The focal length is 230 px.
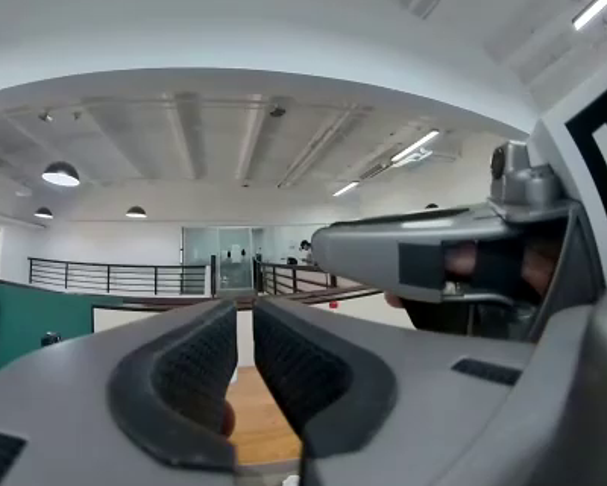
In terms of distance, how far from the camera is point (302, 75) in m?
1.085

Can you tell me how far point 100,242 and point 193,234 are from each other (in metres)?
2.846

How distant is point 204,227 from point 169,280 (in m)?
1.887

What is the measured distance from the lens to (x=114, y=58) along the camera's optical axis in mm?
691

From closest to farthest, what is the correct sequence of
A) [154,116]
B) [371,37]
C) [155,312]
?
[155,312] → [371,37] → [154,116]

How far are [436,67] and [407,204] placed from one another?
4478mm

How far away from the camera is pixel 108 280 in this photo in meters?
5.150

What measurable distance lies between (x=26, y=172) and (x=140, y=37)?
615.4cm

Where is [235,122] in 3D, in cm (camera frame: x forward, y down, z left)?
(355.6, -213.7, 113.3)

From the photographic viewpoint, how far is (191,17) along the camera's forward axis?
0.873 metres

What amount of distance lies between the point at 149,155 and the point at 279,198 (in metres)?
4.022

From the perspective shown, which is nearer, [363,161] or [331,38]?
[331,38]

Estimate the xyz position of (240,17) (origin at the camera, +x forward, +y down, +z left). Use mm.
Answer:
(994, -1443, 317)

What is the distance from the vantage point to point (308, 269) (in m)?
3.460

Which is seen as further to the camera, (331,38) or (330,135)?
(330,135)

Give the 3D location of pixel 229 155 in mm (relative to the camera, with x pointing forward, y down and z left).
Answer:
(4730, -1967, 1623)

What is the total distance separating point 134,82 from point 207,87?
43.2 cm

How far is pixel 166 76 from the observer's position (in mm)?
853

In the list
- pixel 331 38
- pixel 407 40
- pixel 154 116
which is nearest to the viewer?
pixel 331 38

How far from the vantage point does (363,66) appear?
1268 mm

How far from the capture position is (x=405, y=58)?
146.6 cm

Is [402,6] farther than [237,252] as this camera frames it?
No

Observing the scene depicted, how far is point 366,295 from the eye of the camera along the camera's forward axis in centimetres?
100.7
